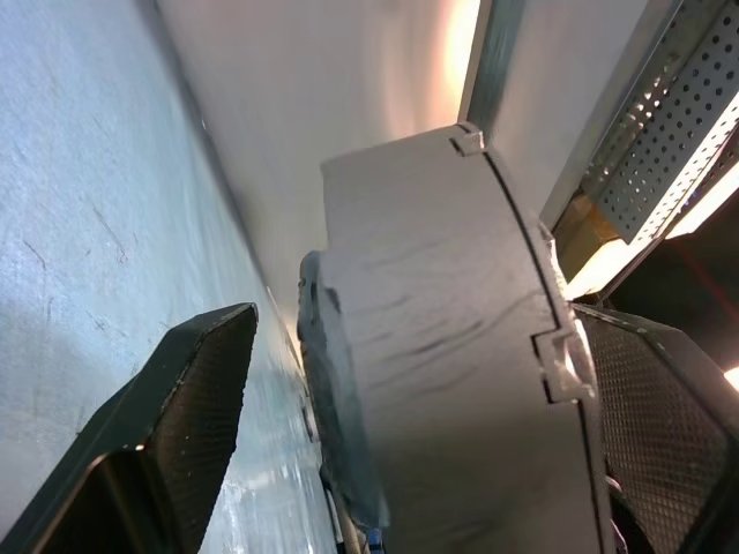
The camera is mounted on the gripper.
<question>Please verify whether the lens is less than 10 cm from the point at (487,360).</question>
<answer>yes</answer>
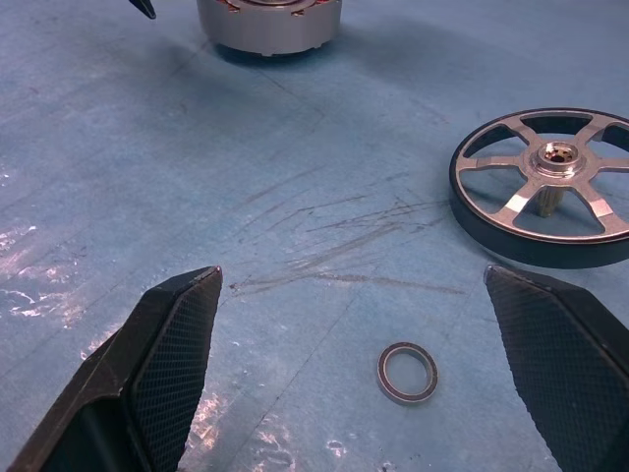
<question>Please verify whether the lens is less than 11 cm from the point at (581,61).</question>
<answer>no</answer>
